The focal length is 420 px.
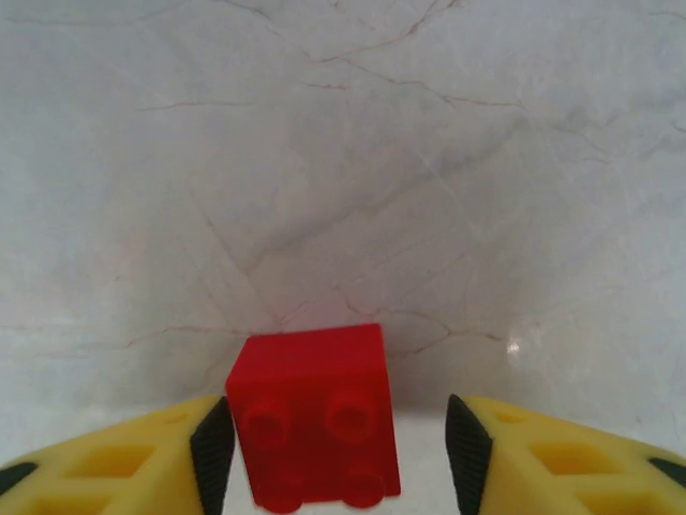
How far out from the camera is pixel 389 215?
89 mm

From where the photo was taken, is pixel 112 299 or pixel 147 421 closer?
pixel 147 421

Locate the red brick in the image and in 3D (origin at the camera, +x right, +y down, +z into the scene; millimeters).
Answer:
[315,413], at (-4, 30, 81)

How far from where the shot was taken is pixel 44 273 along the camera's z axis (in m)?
0.095

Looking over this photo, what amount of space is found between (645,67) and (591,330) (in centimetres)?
5.5

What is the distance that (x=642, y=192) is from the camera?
0.085 m

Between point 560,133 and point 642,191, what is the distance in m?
0.022

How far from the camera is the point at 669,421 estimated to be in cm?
10.0

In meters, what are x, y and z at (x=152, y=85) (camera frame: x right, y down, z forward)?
(-0.037, -0.035, 0.083)

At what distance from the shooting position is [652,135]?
0.270 ft

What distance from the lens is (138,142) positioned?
0.086m

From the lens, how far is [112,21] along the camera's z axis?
80 mm

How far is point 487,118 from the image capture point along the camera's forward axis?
83 millimetres

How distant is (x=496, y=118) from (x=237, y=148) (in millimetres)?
52

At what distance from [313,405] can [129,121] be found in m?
0.068

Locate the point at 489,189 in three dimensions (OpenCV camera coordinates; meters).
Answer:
(0.031, -0.014, 0.086)
